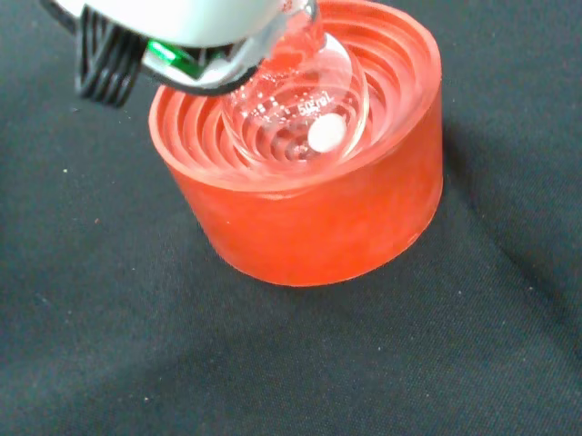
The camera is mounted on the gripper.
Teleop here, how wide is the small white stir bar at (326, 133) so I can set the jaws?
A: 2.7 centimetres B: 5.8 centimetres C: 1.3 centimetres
C
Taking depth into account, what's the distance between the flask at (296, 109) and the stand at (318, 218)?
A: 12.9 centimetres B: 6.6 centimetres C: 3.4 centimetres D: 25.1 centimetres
C
